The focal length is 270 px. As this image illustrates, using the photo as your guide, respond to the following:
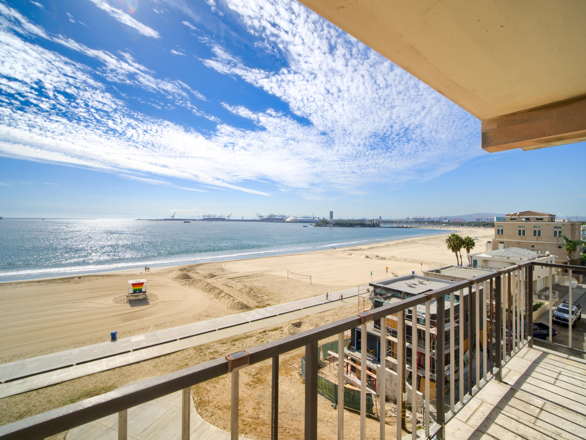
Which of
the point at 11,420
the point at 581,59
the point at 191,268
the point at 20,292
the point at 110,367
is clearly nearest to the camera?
the point at 581,59

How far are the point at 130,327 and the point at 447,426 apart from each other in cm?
1561

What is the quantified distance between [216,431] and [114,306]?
15086mm

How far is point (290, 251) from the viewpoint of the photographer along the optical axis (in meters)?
48.0

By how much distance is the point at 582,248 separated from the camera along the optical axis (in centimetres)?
3439

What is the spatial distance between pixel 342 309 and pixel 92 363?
460 inches

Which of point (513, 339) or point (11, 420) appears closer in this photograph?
point (513, 339)

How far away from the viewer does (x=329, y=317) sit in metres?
13.8

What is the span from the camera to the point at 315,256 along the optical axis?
131ft

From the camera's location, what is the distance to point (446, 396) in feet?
27.6

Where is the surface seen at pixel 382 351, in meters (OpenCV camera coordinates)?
(0.55, 0.82, 1.71)

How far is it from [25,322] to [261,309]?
44.3ft

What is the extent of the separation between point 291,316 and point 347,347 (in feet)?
15.0

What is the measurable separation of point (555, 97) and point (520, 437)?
3197 mm

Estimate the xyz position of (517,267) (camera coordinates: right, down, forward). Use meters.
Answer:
(2.64, 0.57, 3.31)

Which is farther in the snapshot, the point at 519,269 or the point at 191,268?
the point at 191,268

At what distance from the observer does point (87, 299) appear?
1882 cm

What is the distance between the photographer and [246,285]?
21564 millimetres

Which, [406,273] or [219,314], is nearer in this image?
[219,314]

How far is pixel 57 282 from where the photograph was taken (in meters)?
23.4

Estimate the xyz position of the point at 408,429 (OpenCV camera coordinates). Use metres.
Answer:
(2.96, 5.42, 7.13)

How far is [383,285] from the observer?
402 inches

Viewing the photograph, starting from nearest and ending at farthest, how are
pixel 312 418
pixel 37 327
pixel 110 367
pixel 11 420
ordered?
pixel 312 418, pixel 11 420, pixel 110 367, pixel 37 327
